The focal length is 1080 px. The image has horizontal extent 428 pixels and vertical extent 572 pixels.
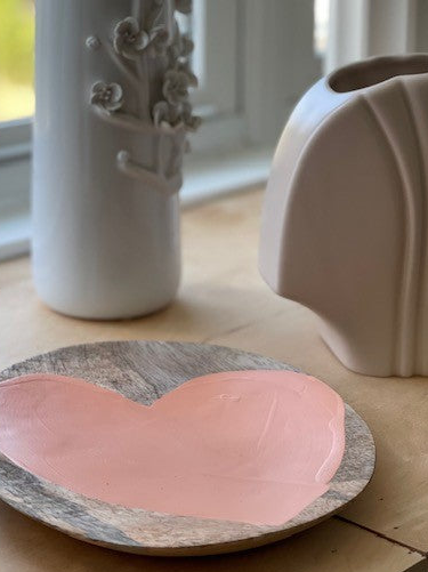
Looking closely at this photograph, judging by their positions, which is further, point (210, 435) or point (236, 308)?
point (236, 308)

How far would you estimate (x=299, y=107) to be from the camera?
2.26 ft

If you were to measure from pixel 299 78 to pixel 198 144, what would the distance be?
0.53 ft

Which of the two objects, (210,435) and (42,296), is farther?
(42,296)

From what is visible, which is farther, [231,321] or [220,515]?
[231,321]

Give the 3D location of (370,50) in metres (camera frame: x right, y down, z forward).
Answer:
(0.15, -0.23, 1.03)

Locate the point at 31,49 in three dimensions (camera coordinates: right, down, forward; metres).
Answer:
(-0.19, -0.25, 1.14)

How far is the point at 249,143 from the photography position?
1234 millimetres

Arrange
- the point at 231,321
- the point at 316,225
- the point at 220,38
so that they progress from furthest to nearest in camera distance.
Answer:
the point at 220,38, the point at 231,321, the point at 316,225

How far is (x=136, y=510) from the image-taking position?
0.54 meters

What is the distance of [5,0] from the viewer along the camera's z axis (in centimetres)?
110

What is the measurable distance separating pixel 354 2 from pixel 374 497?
593 millimetres

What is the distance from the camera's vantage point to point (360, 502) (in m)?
0.57

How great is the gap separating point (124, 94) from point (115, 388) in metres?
0.21

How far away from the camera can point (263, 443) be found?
1.98ft

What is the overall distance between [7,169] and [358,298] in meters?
0.48

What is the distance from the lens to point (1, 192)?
105 centimetres

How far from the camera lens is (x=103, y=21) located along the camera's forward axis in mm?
713

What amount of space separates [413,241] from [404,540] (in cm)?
21

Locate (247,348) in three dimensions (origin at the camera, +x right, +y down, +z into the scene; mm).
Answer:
(23, 44, 753)

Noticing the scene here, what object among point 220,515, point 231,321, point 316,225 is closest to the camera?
point 220,515

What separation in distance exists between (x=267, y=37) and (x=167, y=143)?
490 millimetres

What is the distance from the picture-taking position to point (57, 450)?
0.59 meters
